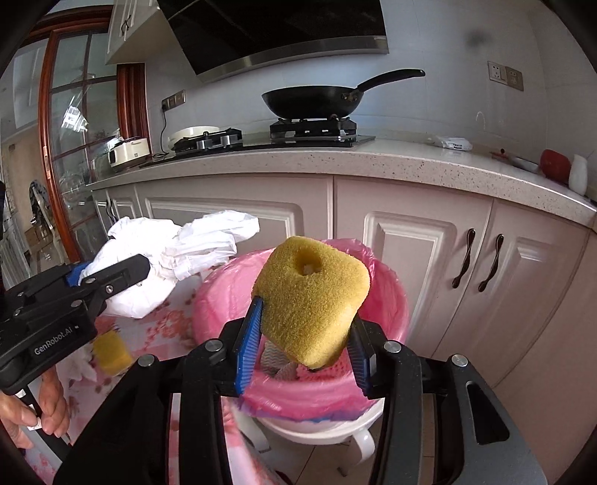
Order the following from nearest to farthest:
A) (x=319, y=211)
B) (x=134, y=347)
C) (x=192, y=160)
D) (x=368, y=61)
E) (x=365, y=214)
(x=134, y=347)
(x=365, y=214)
(x=319, y=211)
(x=192, y=160)
(x=368, y=61)

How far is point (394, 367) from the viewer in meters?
0.064

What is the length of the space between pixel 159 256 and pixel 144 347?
21.9 cm

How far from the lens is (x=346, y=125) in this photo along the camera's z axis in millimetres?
557

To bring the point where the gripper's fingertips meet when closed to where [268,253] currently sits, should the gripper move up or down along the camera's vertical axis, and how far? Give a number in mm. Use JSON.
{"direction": "up", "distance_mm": 25}

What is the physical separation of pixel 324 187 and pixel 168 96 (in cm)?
142.0

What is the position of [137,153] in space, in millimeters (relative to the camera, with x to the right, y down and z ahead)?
(-1005, -572, 1071)

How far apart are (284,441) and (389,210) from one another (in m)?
0.441

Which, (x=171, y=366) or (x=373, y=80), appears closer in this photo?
(x=171, y=366)

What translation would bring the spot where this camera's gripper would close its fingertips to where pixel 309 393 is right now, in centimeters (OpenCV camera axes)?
(0.7, 8.0, 2.6)

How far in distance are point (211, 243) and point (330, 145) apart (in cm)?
34.6

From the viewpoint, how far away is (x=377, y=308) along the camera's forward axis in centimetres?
29.1

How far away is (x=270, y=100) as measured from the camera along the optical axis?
54.3cm

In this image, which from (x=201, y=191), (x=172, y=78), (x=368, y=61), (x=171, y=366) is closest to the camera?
(x=171, y=366)

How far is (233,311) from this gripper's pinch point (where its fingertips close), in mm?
195

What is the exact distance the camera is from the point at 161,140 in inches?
49.57

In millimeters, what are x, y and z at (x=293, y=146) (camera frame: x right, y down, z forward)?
(-14, -200, 431)

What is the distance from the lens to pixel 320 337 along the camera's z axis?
0.291 ft

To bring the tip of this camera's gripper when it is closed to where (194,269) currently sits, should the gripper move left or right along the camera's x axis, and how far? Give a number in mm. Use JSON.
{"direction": "left", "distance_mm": 74}

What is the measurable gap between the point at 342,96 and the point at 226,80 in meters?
0.792

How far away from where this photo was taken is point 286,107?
54.7cm

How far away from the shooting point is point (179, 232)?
0.489ft

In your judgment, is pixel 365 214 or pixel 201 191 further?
pixel 201 191

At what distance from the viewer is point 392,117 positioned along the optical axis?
2.416ft

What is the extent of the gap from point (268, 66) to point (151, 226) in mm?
1036

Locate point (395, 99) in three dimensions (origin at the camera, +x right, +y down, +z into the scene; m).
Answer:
(0.363, -0.561, 0.693)
